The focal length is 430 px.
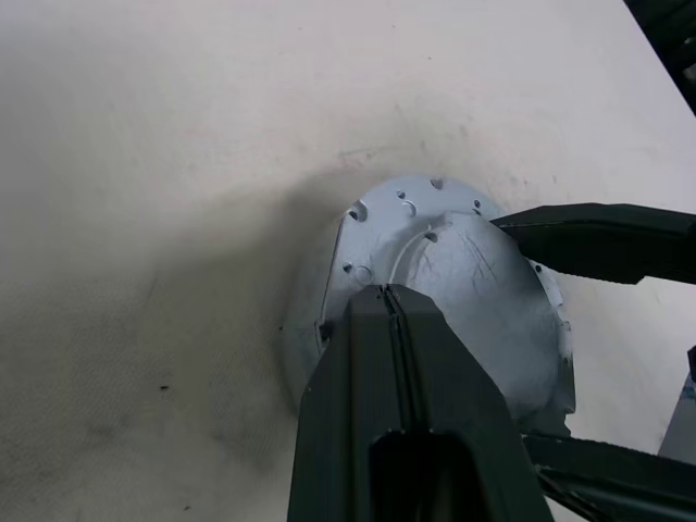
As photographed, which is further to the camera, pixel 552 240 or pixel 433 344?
pixel 552 240

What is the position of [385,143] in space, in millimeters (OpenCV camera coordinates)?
(16, -51, 179)

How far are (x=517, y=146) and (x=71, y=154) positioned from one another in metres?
0.212

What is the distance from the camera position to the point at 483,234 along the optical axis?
0.129 meters

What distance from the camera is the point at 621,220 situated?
0.125m

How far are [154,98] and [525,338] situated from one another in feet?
0.448

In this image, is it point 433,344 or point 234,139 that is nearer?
point 433,344

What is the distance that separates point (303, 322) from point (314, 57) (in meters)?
0.118

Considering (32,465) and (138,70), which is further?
(138,70)

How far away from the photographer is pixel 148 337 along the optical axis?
111 millimetres

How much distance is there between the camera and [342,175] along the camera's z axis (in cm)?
16.2

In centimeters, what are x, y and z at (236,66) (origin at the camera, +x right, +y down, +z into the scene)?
(-4.0, -7.0, 15.1)

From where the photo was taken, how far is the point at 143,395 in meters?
0.106

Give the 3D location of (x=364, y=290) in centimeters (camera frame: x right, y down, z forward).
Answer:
(0.4, 0.7, 9.9)

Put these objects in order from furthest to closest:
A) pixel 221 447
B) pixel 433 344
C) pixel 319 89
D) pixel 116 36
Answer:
pixel 319 89, pixel 116 36, pixel 221 447, pixel 433 344

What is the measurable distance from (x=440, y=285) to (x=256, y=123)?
0.086 m

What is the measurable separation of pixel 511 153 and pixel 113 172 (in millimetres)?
194

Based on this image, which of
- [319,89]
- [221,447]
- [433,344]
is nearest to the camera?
[433,344]

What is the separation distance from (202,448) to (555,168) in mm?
241

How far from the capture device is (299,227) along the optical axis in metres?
0.145

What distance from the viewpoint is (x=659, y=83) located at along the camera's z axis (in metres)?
0.423

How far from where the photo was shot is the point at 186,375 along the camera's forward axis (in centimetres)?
11.3

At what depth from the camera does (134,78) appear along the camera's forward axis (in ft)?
0.428
